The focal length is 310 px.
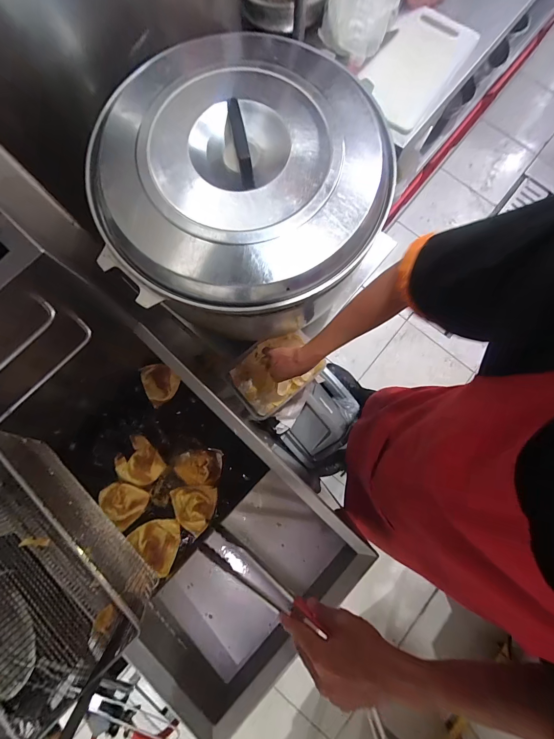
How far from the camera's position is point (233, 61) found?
0.518 m

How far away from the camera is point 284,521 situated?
2.026ft

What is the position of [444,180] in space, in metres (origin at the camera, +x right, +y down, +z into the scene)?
(0.834, -0.939, 1.541)

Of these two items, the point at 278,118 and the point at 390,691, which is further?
the point at 278,118

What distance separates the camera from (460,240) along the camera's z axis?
31.9cm

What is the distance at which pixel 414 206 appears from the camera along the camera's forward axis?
153.7 centimetres

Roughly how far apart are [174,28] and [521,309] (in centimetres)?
108.9

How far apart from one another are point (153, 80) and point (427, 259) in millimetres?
513

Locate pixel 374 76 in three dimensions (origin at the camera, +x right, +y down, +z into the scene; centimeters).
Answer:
(25.4, -76.2, 80.6)

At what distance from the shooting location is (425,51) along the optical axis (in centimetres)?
74.2

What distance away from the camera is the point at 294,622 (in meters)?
0.387

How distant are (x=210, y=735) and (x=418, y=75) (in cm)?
143.8

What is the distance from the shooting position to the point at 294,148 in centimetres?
47.8

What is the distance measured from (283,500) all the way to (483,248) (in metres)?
0.537

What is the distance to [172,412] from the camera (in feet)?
2.362

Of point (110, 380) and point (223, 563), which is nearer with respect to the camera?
point (223, 563)

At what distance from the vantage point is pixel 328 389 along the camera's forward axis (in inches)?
40.28

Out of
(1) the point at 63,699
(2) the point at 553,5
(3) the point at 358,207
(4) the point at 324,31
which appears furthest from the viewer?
(2) the point at 553,5

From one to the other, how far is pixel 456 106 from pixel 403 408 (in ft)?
3.493

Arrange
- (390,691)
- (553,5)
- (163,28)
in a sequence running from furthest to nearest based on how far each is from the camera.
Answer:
(553,5) > (163,28) > (390,691)

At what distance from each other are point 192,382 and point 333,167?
1.392ft

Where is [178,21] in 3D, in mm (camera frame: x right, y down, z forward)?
(-246, -868, 772)

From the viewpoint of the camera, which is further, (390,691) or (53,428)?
(53,428)
